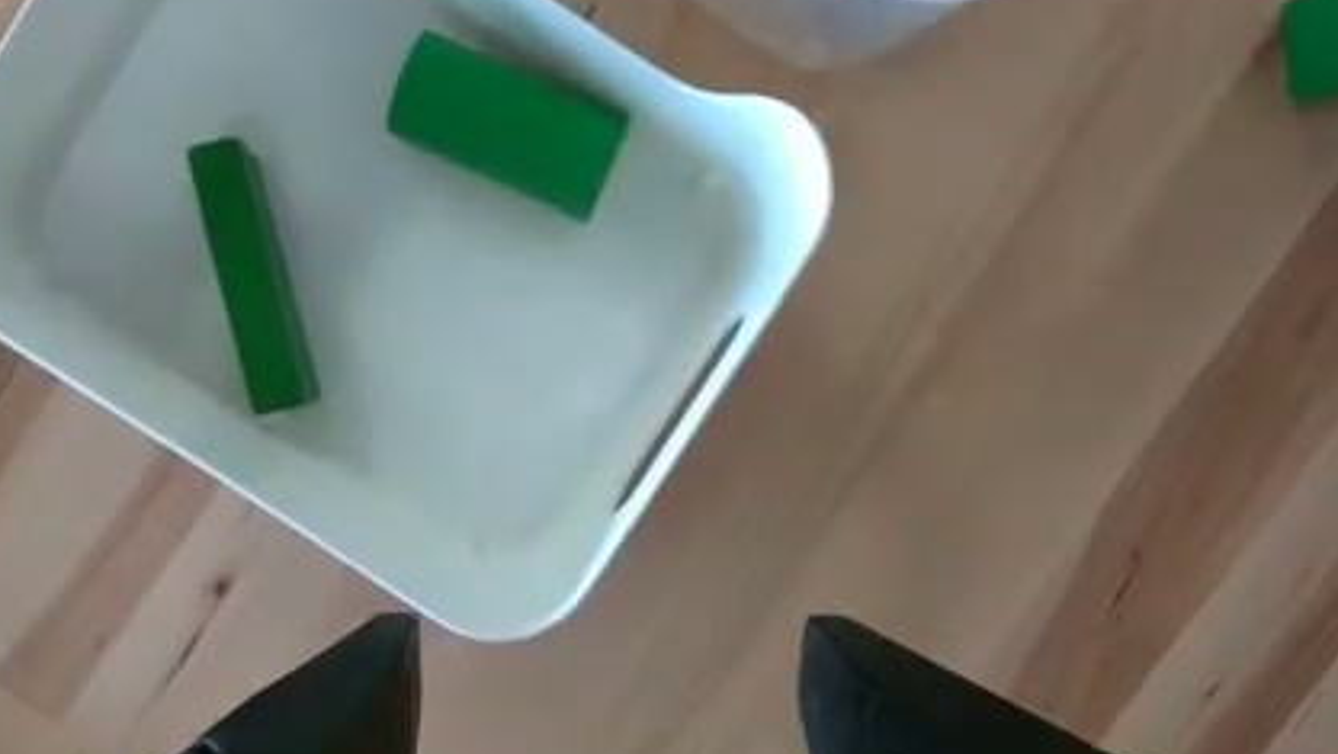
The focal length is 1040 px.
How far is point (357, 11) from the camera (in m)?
0.30
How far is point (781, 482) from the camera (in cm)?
31.3
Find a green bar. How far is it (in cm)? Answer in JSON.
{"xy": [239, 216], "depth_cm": 28.1}
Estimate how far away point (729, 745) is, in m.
0.32
